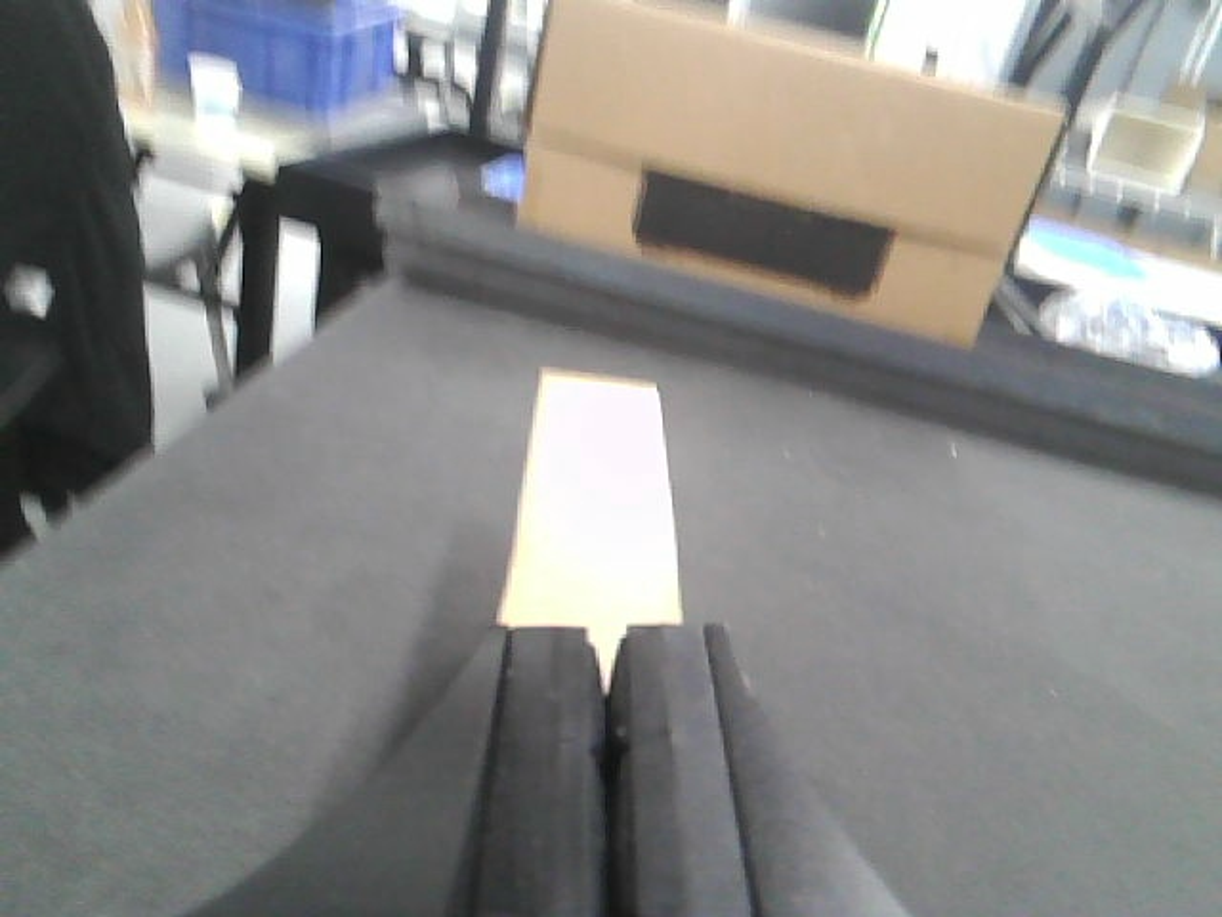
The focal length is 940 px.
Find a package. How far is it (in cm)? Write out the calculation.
Pixel: (590, 490)
Edge pixels: (516, 516), (676, 544)
Apparent size = √((676 − 516)² + (544 − 516)²) = 162 px
Physical size ≈ 5.5 cm
Distance = focal length × physical size / apparent size = 940 × 5.5 / 162 = 31.9 cm
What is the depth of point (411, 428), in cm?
66.0
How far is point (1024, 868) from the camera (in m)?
0.42
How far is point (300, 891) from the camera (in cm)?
6.7
